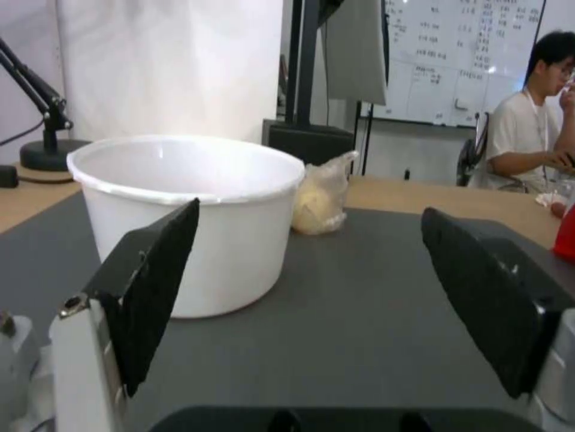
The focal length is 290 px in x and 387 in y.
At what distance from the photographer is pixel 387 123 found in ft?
9.980

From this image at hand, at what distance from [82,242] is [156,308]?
300 mm

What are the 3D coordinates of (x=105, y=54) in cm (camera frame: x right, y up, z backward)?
(-45.9, 30.8, -72.4)

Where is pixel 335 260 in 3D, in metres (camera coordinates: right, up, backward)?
(0.059, -0.040, -0.357)

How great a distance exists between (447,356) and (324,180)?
0.781 ft

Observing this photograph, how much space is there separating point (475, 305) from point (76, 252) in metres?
0.354

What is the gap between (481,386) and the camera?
0.718 ft

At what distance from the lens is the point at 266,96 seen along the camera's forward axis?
77.4 cm

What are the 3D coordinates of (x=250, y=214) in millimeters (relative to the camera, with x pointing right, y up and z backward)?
(-29, 2, -224)

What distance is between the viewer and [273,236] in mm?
257

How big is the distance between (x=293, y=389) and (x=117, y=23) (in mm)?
802

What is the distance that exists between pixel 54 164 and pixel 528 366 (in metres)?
0.674

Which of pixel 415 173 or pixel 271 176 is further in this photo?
pixel 415 173

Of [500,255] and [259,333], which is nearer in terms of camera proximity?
[500,255]

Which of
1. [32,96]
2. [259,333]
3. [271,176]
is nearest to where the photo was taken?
[259,333]

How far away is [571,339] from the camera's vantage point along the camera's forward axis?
71 mm

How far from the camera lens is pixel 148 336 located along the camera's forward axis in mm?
88

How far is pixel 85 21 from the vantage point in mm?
705

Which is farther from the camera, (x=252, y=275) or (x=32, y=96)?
(x=32, y=96)

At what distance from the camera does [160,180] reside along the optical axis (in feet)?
1.195

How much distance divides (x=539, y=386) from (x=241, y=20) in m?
0.789

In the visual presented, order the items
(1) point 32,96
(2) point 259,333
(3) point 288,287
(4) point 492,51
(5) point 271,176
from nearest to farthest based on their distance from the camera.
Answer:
(2) point 259,333
(3) point 288,287
(5) point 271,176
(1) point 32,96
(4) point 492,51

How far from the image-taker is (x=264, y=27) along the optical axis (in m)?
0.737
